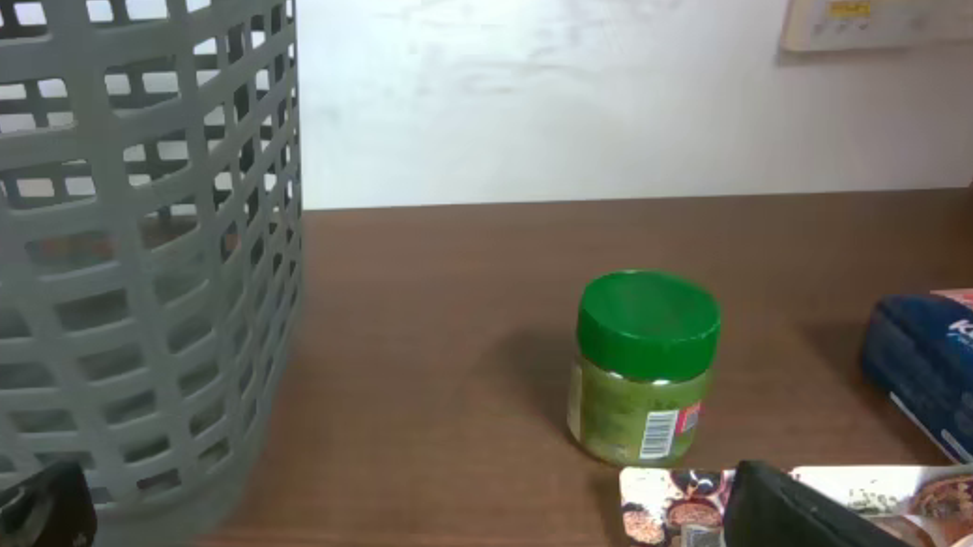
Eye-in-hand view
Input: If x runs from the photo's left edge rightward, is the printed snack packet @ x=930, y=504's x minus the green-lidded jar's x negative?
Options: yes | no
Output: no
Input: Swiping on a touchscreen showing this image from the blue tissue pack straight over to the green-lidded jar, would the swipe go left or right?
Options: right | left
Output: left
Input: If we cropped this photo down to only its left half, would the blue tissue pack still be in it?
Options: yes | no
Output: no
